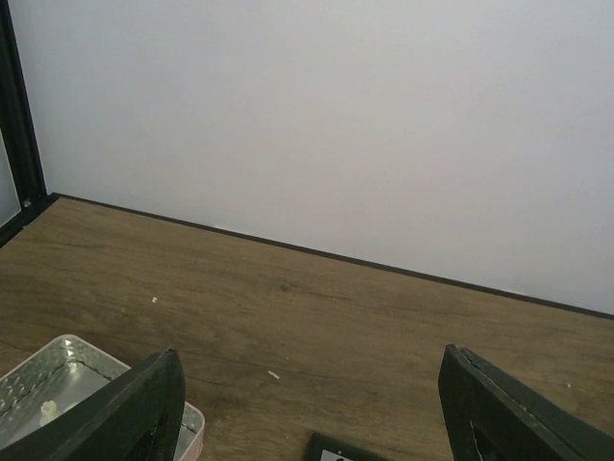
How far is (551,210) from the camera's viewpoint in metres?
0.603

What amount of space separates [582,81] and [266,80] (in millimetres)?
417

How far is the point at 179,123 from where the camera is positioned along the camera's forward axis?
555 millimetres

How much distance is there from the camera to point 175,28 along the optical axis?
1.582 feet

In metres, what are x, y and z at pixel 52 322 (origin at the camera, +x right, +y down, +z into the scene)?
(-0.290, 0.105, 0.429)

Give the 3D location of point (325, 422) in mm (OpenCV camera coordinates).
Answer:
(20, 210, 409)

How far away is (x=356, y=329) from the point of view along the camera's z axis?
528mm

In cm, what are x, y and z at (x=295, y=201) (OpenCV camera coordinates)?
(-1.9, -4.7, 62.1)

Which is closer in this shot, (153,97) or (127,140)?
(153,97)

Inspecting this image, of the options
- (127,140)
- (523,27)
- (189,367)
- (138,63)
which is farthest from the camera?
(127,140)

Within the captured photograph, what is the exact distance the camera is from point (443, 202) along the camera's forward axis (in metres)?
0.606

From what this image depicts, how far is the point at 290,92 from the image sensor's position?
20.49 inches

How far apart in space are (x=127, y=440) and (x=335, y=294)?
1.692ft

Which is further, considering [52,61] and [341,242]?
[341,242]

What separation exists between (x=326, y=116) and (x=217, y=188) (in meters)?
0.211

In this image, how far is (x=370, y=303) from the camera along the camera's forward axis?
0.575 meters

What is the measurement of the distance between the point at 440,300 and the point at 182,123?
19.25 inches

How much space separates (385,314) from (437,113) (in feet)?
0.979

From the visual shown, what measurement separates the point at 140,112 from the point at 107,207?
0.184 metres

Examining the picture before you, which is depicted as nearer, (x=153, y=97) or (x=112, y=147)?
(x=153, y=97)

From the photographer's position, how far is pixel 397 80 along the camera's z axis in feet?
1.651

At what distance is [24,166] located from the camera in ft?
1.919

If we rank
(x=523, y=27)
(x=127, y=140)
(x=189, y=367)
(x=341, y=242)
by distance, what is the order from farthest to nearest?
(x=341, y=242) → (x=127, y=140) → (x=523, y=27) → (x=189, y=367)
